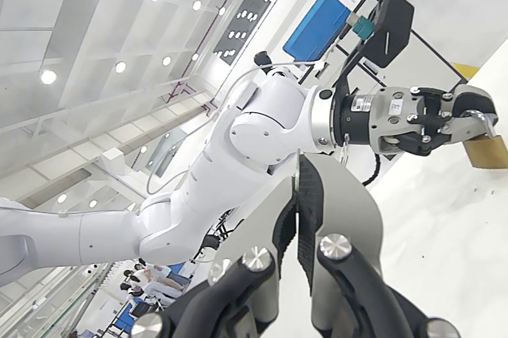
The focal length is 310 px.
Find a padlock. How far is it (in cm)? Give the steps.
Location: (489, 153)
Edge pixels: (465, 151), (497, 135)
Size in pixels = √((497 − 465)² + (151 − 135)²) = 36 px
True size ≈ 3.3 cm
Depth = focal length × true size / size in pixels = 310 × 3.3 / 36 = 28.4 cm
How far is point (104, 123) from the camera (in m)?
5.31
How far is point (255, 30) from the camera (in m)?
5.77
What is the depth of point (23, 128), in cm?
386.7
